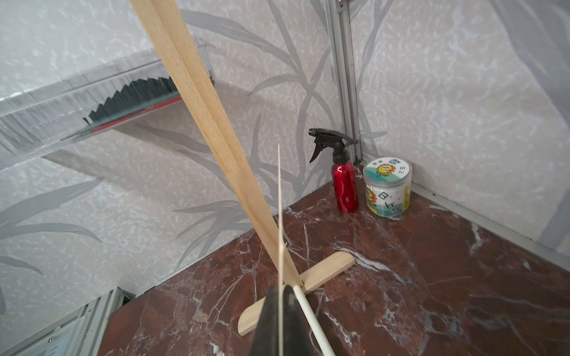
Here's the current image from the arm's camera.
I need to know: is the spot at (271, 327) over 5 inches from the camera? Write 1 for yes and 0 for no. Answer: 0
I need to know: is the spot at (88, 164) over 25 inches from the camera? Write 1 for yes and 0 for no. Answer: 0
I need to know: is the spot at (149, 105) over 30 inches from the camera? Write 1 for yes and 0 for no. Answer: 0
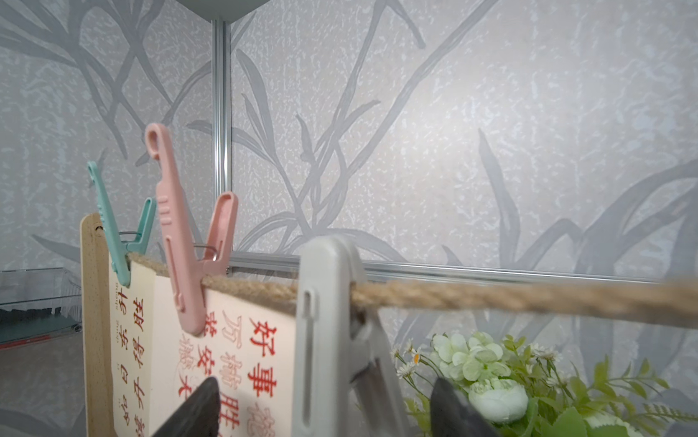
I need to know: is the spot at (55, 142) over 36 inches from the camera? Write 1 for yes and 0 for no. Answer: 0
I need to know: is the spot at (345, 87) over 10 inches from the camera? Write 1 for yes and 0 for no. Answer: 1
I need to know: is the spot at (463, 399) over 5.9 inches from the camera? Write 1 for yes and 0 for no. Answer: 0
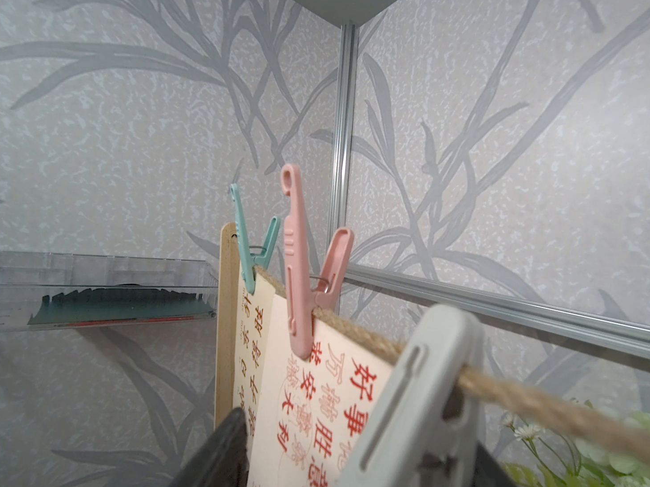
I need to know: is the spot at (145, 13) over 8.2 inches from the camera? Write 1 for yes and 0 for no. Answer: 1
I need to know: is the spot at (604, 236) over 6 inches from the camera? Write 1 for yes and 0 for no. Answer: 1
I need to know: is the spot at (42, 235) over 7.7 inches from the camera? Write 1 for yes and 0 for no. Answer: 1
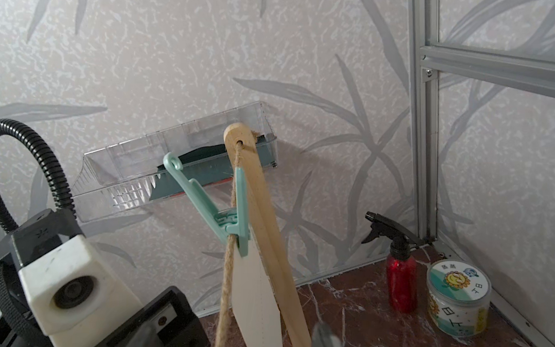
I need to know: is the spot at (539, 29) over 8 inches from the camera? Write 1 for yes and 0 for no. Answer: 1
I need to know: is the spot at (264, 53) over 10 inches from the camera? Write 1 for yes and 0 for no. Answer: 1
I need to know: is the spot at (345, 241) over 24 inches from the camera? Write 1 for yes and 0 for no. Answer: 1
